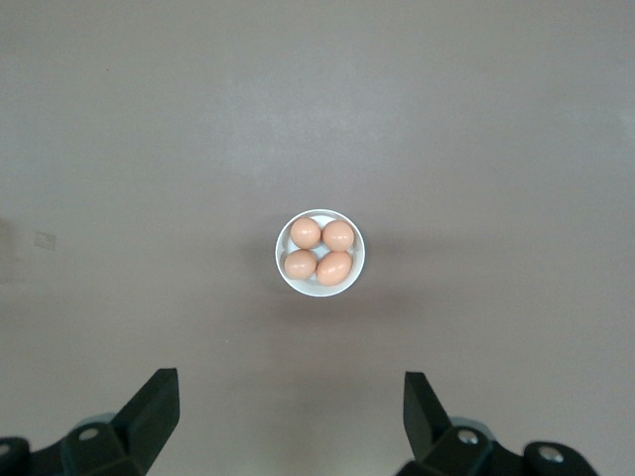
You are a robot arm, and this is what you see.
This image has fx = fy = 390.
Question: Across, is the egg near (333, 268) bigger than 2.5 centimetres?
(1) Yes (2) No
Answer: 1

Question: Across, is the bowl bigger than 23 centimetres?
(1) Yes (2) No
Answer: 2

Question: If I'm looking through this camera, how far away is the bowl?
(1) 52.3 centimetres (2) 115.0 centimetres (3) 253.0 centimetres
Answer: 1

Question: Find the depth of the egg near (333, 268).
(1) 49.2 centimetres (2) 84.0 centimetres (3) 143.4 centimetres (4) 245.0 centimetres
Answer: 1

